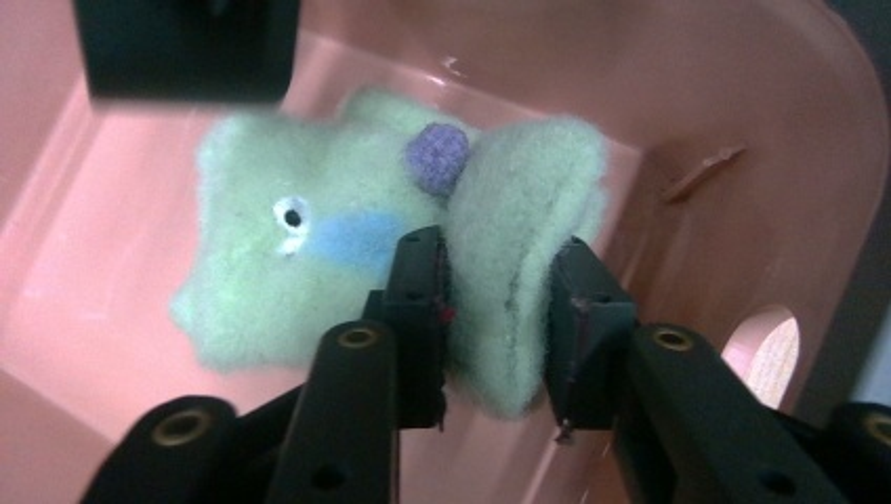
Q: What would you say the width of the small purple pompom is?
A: approx. 12 mm
